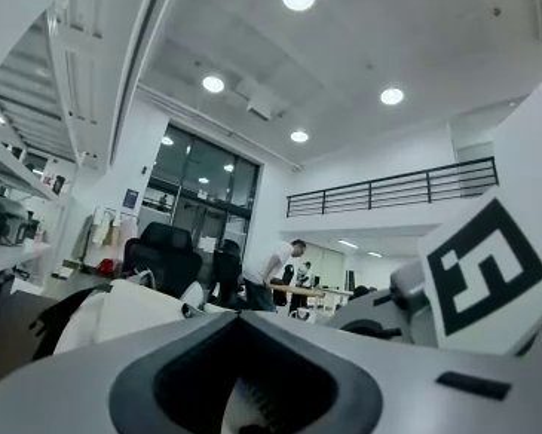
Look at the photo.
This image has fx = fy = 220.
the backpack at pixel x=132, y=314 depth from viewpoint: 20.6 centimetres.
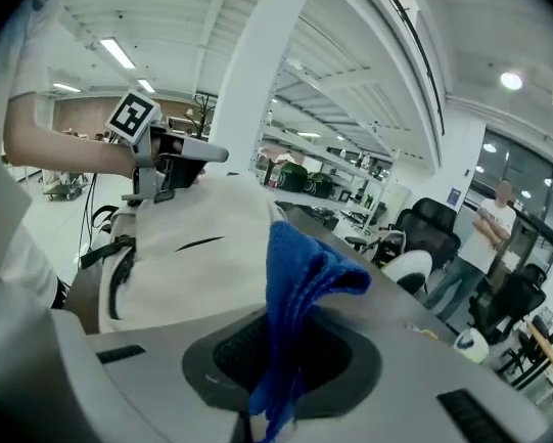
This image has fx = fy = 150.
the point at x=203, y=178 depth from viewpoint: 31.3 centimetres.
